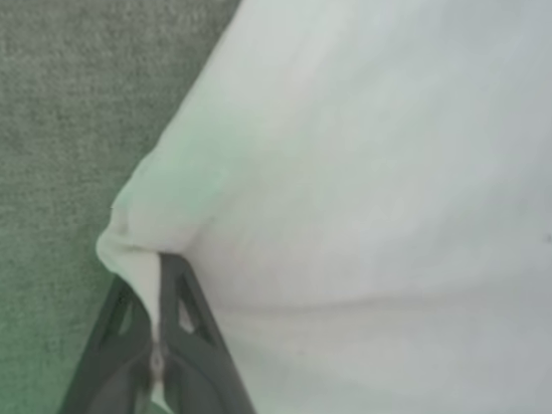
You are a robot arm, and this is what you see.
how far away is the point at (104, 2) from the camera in this shot
a. 78 millimetres
b. 48 millimetres
-> a. 78 millimetres
What's the z-distance of the point at (10, 110) from the camera?
a. 75 millimetres
b. 14 millimetres
c. 43 millimetres
d. 25 millimetres
-> a. 75 millimetres
What's the 3D distance the point at (10, 110) to the point at (43, 406)?
a. 55 millimetres
b. 16 millimetres
c. 30 millimetres
d. 9 millimetres
-> a. 55 millimetres
Compute the depth of the point at (43, 406) in camera coordinates.
a. 142 millimetres
b. 86 millimetres
-> b. 86 millimetres
Which has the lower depth value, the point at (453, 360) or the point at (199, 296)?
a. the point at (199, 296)
b. the point at (453, 360)
-> a. the point at (199, 296)
How far is the point at (70, 343) from where the picture was taken?
a. 144 millimetres
b. 51 millimetres
c. 86 millimetres
d. 241 millimetres
-> c. 86 millimetres
